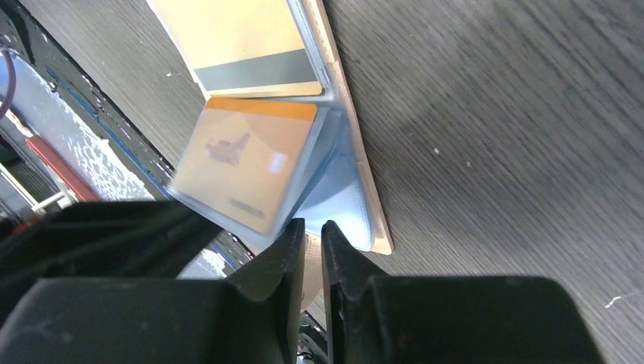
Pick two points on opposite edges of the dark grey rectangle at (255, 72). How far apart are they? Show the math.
Actual size ≈ 1.2 cm
Opposite edges: (254, 58), (257, 87)
Apparent size = √((257 − 254)² + (87 − 58)²) = 29 px
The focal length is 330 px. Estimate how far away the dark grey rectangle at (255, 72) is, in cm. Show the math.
Distance from the camera = focal length × actual size / apparent size = 330 × 1.2 / 29 = 13.7 cm
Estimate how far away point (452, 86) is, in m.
0.10
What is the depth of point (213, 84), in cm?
16.5
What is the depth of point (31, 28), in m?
0.32
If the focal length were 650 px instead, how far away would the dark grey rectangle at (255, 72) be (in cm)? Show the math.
Distance from the camera = focal length × actual size / apparent size = 650 × 1.2 / 29 = 26.9 cm
